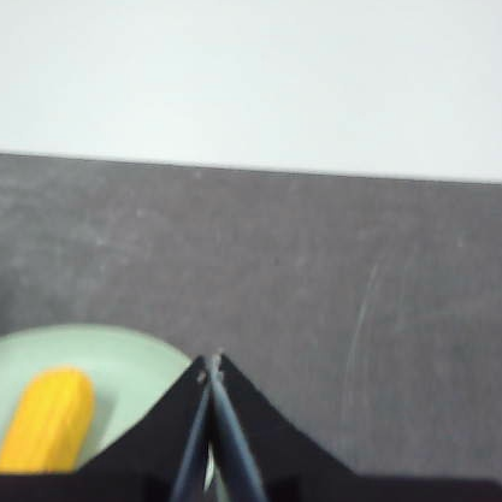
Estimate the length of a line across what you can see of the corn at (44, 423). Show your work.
Real size ≈ 4.2 cm
Edges: (16, 412), (85, 439)
Apparent size = √((85 − 16)² + (439 − 412)²) = 74 px
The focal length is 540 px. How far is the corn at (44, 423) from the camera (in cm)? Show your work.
Distance = focal length × real size ÷ apparent size = 540 × 4.2 ÷ 74 = 30.6 cm
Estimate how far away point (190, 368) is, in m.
0.119
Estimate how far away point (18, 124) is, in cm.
83.4
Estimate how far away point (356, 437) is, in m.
0.334
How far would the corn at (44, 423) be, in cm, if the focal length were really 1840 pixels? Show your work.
Distance = focal length × real size ÷ apparent size = 1840 × 4.2 ÷ 74 = 104.4 cm
